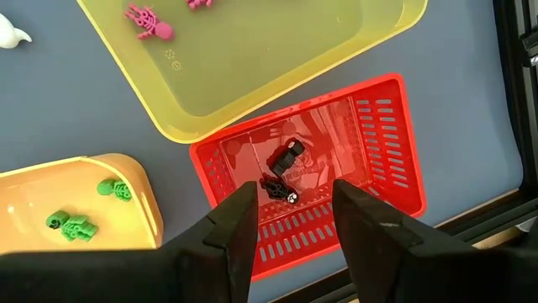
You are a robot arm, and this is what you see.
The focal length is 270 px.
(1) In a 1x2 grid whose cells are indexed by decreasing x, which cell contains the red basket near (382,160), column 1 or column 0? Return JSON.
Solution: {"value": "column 0"}
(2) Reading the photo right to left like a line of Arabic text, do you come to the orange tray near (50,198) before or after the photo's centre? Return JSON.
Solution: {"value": "after"}
